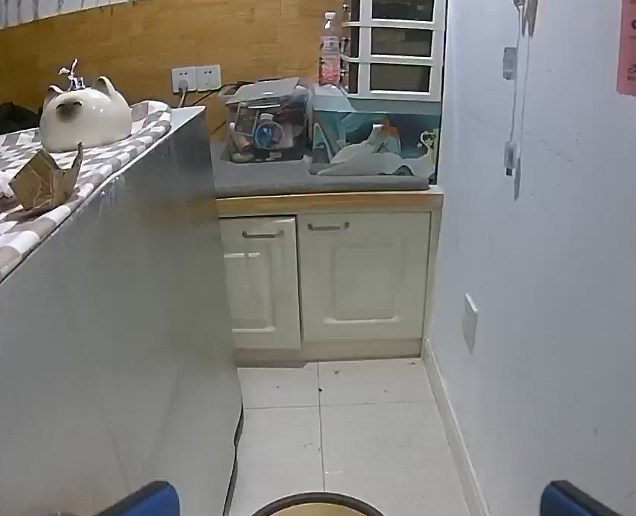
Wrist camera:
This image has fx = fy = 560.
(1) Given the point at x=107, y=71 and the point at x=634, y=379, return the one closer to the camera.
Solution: The point at x=634, y=379
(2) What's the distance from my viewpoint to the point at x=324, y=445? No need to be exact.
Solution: 125 centimeters
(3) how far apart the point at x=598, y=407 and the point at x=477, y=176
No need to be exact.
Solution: 60 centimeters
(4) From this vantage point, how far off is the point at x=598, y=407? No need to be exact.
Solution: 57 centimeters
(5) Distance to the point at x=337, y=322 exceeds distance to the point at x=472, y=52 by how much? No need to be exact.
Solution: 46 centimeters
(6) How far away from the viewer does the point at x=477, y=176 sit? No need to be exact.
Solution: 107 centimeters
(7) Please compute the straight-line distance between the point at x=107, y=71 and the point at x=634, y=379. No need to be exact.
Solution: 183 centimeters
